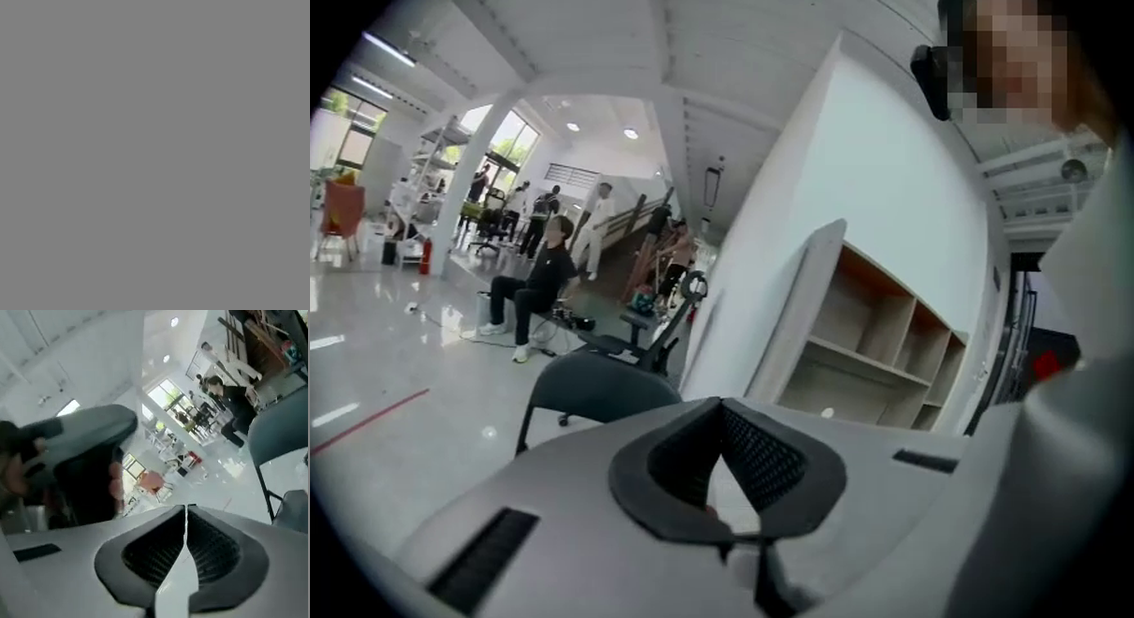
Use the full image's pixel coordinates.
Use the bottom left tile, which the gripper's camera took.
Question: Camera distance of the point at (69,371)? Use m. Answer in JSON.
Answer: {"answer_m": 1.849}

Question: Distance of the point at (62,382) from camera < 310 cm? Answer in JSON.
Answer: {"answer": true}

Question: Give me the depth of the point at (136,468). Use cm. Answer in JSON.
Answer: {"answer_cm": 484.8}

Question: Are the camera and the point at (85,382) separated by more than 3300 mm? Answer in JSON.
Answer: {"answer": false}

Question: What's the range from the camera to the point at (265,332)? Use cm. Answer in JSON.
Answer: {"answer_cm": 150.0}

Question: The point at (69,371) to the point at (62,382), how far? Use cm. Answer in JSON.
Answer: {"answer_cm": 22.6}

